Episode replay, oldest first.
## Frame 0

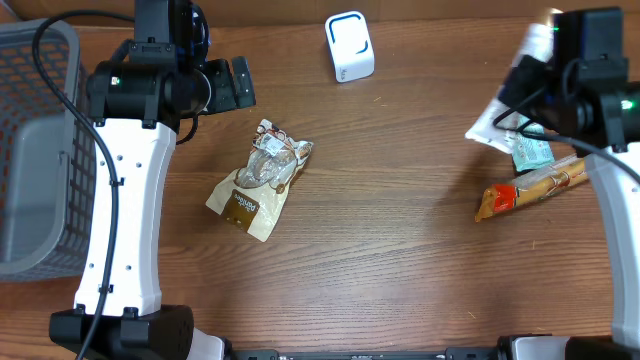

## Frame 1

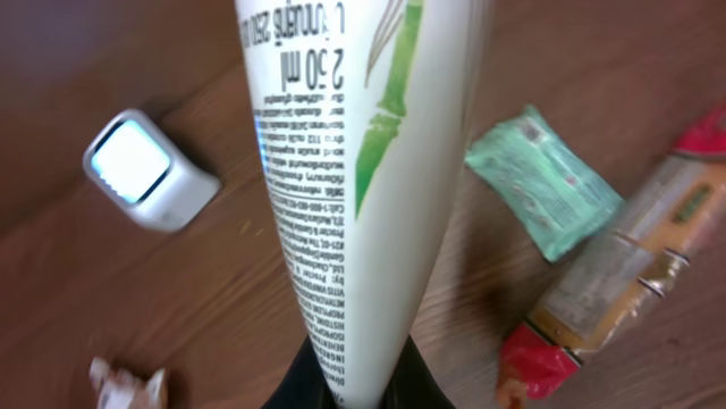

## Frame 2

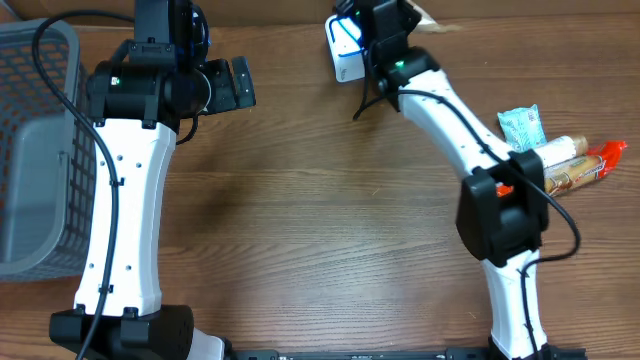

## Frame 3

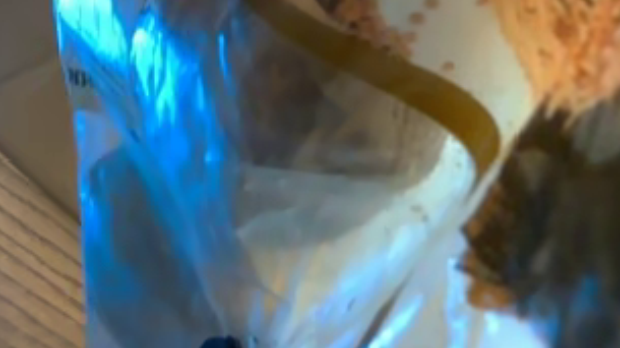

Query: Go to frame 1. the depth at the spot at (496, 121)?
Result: about 37.5 cm
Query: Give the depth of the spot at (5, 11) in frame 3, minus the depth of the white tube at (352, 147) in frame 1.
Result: 20.9 cm
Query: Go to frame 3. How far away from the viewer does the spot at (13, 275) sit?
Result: about 28.7 cm
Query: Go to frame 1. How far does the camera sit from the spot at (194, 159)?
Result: about 49.3 cm
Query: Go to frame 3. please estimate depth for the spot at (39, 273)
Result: about 29.8 cm
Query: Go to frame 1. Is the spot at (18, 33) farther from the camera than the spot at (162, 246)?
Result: nope
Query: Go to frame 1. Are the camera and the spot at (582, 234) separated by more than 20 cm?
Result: yep
